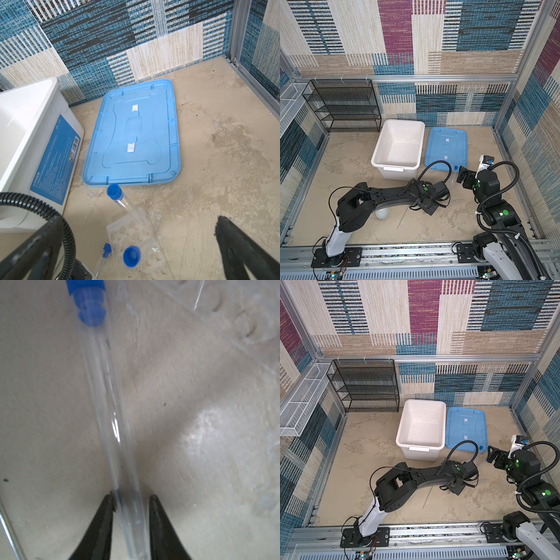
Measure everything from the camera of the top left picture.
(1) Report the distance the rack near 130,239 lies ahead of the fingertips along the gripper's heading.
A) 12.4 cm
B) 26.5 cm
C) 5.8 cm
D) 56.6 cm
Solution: A) 12.4 cm
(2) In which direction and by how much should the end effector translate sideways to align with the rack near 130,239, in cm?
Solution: Left: 1.4 cm
